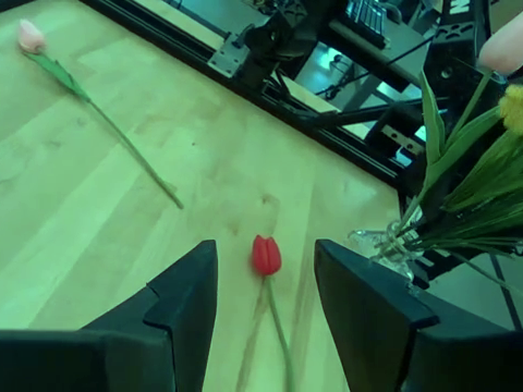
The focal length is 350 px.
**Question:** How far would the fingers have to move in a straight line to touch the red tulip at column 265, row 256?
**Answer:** 30.5cm

